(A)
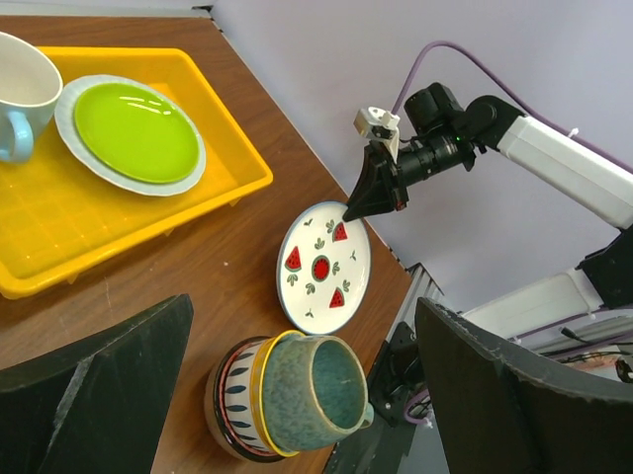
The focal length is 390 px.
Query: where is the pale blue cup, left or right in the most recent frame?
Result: left
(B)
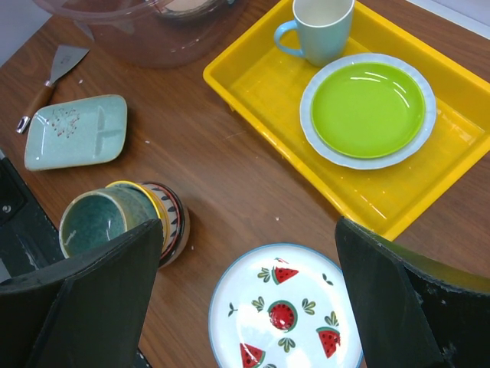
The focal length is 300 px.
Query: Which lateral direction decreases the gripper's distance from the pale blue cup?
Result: right
